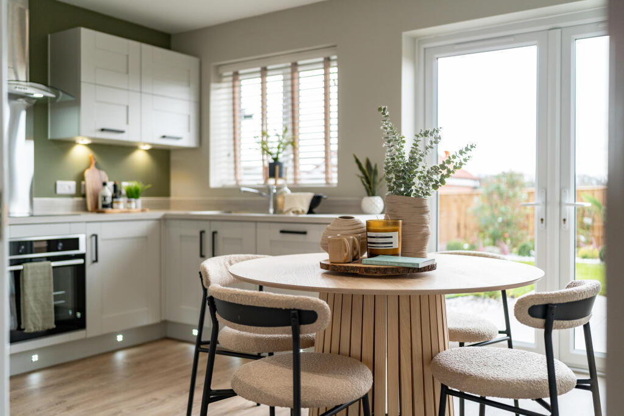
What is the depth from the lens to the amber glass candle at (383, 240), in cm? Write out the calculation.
Edge pixels: (383, 218), (383, 255)
Actual span across the view: about 13.8 cm
Apparent span = 255 - 218 = 37 px
Focal length: about 610 px
Depth = focal length * actual span / apparent span = 610 * 13.8 / 37 = 227.5 cm
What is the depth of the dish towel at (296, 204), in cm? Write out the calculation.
Edge pixels: (284, 195), (313, 195)
Actual span across the view: about 19.7 cm
Apparent span = 313 - 284 = 29 px
Depth = focal length * actual span / apparent span = 610 * 19.7 / 29 = 414.4 cm
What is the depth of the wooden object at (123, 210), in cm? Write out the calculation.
Edge pixels: (97, 211), (149, 210)
Actual span across the view: about 37.7 cm
Apparent span = sqrt((149 - 97)^2 + (211 - 210)^2) = 52 px
Depth = focal length * actual span / apparent span = 610 * 37.7 / 52 = 442.2 cm
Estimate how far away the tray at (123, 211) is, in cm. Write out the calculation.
Edge pixels: (97, 211), (149, 210)
Actual span across the view: about 37.4 cm
Apparent span = sqrt((149 - 97)^2 + (211 - 210)^2) = 52 px
Depth = focal length * actual span / apparent span = 610 * 37.4 / 52 = 438.7 cm
